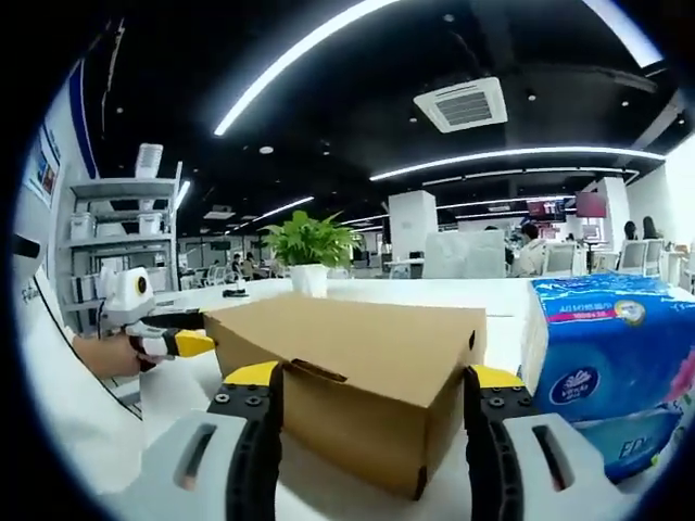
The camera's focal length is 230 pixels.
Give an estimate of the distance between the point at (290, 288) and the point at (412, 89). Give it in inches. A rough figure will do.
About 96 in
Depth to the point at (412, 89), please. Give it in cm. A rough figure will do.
About 200 cm
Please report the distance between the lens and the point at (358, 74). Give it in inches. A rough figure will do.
About 69 in
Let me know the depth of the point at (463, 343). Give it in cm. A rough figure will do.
About 12 cm
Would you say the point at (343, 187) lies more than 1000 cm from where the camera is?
Nope
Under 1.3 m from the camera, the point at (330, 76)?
Nope
